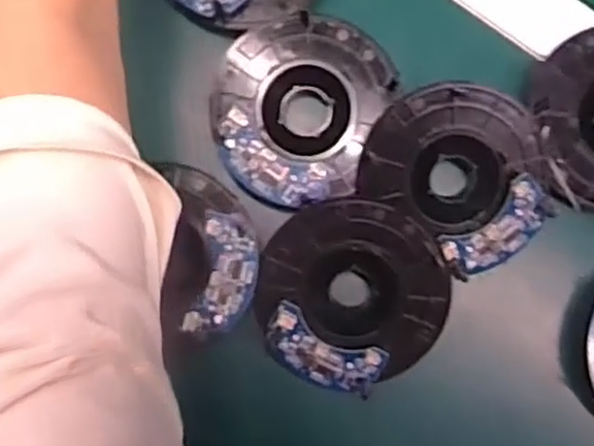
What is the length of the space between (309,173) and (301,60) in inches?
2.51

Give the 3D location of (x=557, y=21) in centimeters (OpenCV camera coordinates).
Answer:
(14.8, -11.4, 40.7)

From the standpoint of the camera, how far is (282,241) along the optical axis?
38.3cm

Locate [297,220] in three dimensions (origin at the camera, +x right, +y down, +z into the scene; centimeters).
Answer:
(0.0, -0.1, 38.1)

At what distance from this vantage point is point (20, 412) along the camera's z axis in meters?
0.203

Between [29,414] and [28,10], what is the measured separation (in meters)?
0.144

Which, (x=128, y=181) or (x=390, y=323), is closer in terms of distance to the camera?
(x=128, y=181)

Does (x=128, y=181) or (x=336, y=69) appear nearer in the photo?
(x=128, y=181)

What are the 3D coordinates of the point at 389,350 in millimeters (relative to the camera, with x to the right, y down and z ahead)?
(50, 69, 391)

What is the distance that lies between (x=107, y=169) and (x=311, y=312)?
0.561 feet

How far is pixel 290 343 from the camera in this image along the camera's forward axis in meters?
0.386

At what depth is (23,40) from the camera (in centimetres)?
26.2

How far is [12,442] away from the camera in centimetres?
19.7

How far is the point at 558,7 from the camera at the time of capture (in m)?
0.412

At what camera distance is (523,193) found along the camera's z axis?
1.251 feet

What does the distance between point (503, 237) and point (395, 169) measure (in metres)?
0.070

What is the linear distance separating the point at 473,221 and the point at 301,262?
98mm

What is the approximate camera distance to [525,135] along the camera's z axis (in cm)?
38.4

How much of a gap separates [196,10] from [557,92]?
20.1cm

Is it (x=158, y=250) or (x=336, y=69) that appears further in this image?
(x=336, y=69)

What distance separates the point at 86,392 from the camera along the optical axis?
0.683 ft
